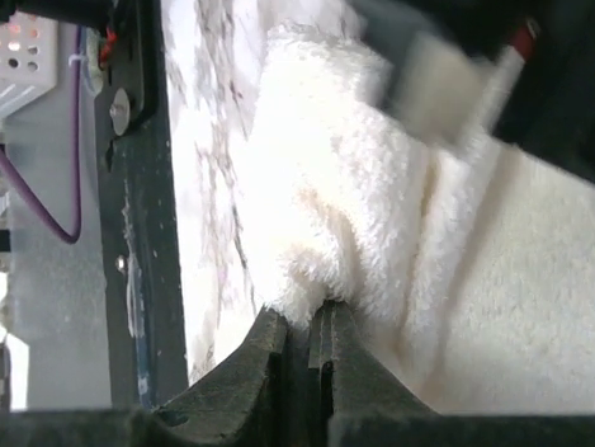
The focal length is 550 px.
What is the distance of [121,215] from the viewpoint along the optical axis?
392mm

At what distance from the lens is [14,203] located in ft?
2.352

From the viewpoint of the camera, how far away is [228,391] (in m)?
0.084

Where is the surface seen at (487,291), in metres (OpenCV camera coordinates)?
(0.054, 0.019, 0.151)

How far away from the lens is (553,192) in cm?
13.5

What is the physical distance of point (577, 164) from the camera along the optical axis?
6.3 cm

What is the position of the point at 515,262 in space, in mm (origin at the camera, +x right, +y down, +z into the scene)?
(59, 10, 144)

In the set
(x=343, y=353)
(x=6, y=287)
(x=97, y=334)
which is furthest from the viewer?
(x=6, y=287)

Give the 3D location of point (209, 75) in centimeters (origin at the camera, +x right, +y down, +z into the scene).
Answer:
(-4.4, -7.6, 28.8)

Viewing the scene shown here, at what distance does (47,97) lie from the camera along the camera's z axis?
57.0 centimetres

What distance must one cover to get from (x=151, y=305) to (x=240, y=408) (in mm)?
285

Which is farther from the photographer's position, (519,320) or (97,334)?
(97,334)

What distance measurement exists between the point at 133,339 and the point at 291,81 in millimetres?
276

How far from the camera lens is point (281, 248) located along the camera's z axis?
13.6cm

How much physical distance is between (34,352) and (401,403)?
0.627 metres

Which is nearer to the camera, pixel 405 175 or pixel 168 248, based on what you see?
pixel 405 175

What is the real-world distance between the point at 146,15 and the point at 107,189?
0.130 metres

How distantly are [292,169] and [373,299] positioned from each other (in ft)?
0.127

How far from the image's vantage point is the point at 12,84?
52.5 cm

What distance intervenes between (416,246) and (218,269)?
150mm

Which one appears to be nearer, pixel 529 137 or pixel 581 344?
pixel 529 137

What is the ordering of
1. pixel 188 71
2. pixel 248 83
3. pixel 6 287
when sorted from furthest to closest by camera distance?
pixel 6 287, pixel 188 71, pixel 248 83

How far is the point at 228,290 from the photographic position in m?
0.270
